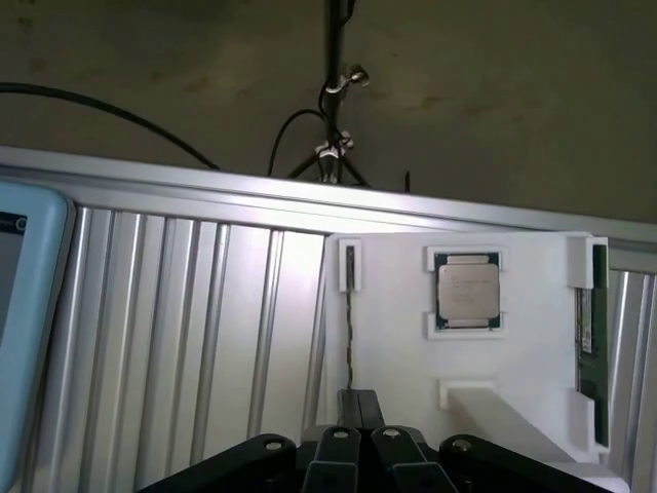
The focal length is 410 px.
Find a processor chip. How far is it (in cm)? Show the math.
Pixel: (466, 276)
Edge pixels: (467, 254), (468, 328)
Apparent size = sqrt((468 - 467)^2 + (328 - 254)^2) = 74 px
Physical size: about 5.1 cm
Depth = focal length * physical size / apparent size = 410 * 5.1 / 74 = 28.3 cm
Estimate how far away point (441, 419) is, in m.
0.285
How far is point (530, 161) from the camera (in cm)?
116.1
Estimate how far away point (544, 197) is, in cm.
115.3
